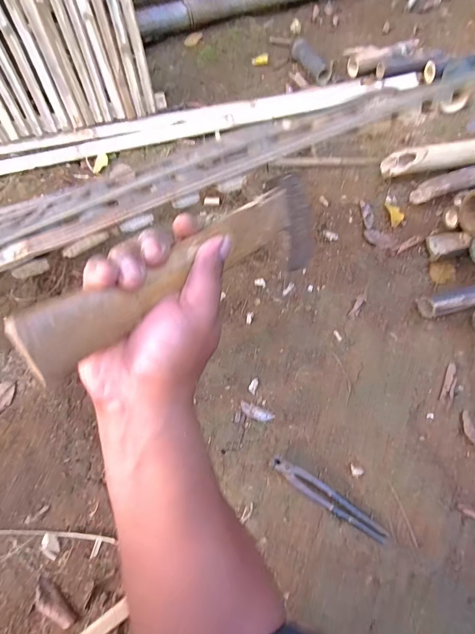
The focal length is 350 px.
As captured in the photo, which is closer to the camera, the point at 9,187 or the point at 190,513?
the point at 190,513

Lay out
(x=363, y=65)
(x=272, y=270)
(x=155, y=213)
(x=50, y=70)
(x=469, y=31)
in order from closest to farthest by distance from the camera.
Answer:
(x=155, y=213) → (x=272, y=270) → (x=50, y=70) → (x=363, y=65) → (x=469, y=31)

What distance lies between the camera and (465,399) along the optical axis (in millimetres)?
681

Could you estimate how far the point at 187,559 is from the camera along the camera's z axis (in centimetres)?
21.8

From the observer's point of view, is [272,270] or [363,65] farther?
[363,65]

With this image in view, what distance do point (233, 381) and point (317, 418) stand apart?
182mm

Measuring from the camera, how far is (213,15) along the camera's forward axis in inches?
59.07

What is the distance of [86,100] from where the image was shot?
1.126 m

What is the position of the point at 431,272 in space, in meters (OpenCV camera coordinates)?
(0.460, -0.104, 0.825)

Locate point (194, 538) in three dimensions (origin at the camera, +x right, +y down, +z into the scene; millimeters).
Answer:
(-27, 142, 223)

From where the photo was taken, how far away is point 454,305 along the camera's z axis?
725 millimetres

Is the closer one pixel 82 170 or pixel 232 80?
pixel 82 170

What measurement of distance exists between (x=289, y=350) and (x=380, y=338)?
0.646ft

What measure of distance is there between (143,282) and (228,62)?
157.4 cm

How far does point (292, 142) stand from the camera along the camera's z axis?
1.057m

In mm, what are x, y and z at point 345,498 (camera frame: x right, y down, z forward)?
(183, 309, 592)

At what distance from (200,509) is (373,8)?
6.661 ft

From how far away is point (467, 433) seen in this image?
2.134 ft

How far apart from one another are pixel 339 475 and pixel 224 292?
1.468 ft

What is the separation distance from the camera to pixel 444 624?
52.1 cm

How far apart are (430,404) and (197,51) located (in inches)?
63.21

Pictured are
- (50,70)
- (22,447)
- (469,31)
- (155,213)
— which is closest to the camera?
(155,213)

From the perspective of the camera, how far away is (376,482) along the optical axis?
2.022 ft
